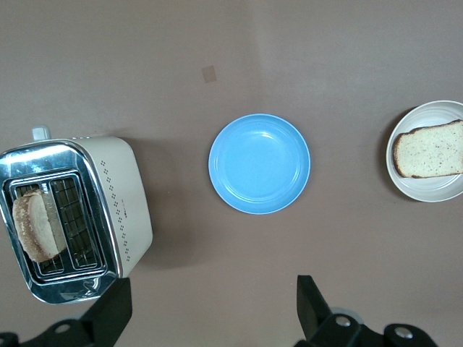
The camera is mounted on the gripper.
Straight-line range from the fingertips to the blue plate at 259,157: 41.7 centimeters.
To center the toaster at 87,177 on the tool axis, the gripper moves 19.8 centimeters to the left and 4.0 centimeters up.
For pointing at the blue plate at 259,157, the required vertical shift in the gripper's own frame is up.
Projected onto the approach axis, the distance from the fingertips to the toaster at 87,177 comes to 23.8 centimeters.
